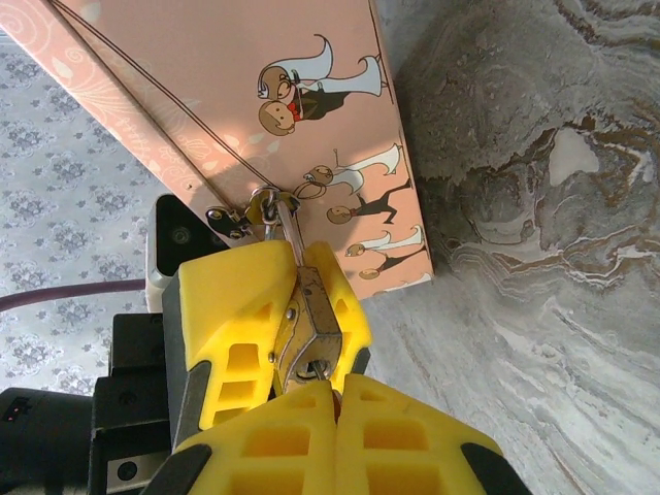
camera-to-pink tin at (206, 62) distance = 108mm
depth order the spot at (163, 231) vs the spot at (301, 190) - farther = the spot at (163, 231)
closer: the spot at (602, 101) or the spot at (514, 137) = the spot at (602, 101)
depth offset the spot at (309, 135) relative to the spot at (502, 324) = -42mm
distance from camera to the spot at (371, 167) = 152mm
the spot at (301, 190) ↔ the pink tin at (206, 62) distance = 56mm
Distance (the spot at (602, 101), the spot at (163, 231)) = 171mm
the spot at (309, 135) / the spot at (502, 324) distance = 117mm
